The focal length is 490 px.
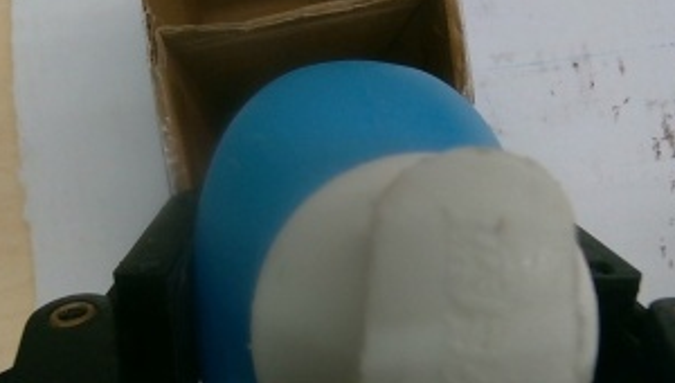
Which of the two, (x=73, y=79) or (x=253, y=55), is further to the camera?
(x=73, y=79)

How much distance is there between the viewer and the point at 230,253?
7.3cm

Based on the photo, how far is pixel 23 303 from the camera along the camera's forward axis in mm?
312

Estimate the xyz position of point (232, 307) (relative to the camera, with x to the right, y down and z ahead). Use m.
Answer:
(-0.016, 0.017, 0.072)

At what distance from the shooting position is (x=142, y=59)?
0.312 meters

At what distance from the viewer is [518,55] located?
1.092 ft

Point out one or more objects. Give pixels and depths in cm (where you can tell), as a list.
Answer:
- white cap (435, 298): 5.5 cm
- blue bottle (322, 143)

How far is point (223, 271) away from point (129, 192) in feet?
0.865

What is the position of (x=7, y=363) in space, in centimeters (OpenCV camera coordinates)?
(-22.1, 11.6, 31.2)

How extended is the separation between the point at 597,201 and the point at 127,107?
0.317 metres

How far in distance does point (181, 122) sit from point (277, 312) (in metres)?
0.114

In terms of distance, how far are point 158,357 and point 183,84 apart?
123 millimetres

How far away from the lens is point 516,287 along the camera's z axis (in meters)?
0.056

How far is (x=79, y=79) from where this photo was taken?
309mm

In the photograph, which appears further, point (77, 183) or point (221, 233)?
point (77, 183)

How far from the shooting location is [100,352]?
60mm

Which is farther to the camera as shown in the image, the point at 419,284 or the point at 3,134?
the point at 3,134

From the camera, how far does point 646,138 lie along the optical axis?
1.116 feet
